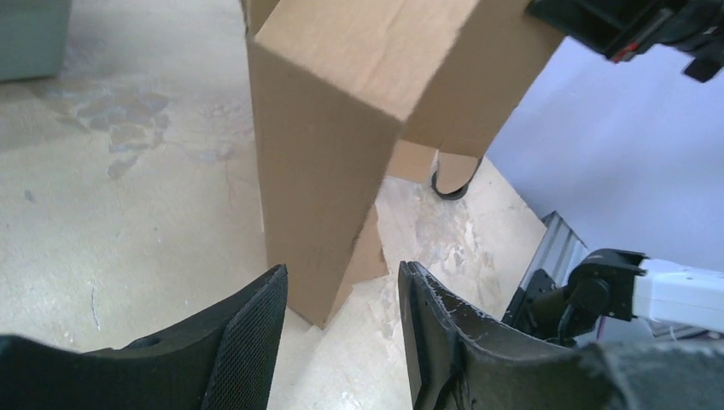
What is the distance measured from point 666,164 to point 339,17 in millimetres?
697

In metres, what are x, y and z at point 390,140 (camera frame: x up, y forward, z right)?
(0.021, 0.120, 0.008)

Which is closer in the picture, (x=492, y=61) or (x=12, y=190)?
(x=12, y=190)

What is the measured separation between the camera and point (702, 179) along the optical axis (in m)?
0.581

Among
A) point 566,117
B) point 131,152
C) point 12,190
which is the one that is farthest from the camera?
point 566,117

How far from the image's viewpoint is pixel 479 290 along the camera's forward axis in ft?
1.616

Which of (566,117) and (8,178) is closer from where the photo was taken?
(8,178)

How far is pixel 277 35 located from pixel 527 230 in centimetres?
62.1

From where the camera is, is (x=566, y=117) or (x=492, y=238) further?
(x=566, y=117)

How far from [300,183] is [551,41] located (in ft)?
0.974

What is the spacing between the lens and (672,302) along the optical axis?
1.252 ft

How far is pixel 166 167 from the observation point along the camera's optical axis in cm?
34.1

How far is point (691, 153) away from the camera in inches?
22.68

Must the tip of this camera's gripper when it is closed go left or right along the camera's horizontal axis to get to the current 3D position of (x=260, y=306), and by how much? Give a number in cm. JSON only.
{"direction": "left", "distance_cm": 2.4}

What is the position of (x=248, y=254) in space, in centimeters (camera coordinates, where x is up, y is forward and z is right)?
(-4.5, 34.0, -10.9)

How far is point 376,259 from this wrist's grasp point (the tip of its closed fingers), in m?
0.272

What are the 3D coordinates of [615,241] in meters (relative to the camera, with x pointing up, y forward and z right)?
(-0.066, 0.692, 0.473)

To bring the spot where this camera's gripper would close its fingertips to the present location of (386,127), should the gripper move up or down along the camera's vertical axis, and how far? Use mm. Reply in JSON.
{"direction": "up", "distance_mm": 49}

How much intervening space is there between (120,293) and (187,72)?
0.263 m

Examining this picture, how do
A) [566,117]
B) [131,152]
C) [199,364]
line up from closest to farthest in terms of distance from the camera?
[199,364]
[131,152]
[566,117]

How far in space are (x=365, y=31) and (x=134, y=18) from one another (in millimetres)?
430

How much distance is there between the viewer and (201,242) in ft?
1.057

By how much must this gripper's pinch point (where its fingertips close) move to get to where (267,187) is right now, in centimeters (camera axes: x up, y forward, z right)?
(3.4, 3.8, -4.3)

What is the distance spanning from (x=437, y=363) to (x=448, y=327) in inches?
0.74

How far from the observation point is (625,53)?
0.314m

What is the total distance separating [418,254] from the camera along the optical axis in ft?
1.529

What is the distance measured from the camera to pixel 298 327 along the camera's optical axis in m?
0.329
